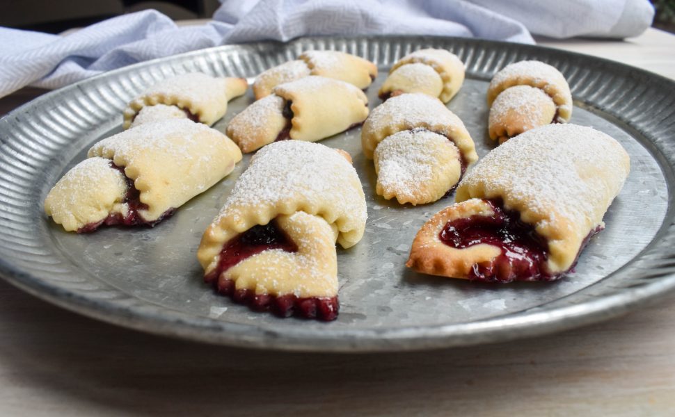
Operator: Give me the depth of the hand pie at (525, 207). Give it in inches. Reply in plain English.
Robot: Relative to the camera, the hand pie at (525, 207) sits at a depth of 11.2 in.
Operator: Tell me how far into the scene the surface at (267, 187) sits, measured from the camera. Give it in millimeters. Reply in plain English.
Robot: The surface at (267, 187) appears at a camera distance of 294 mm.
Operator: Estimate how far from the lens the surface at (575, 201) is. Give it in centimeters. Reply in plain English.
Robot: From the viewpoint of this photo, the surface at (575, 201) is 28.8 cm away.
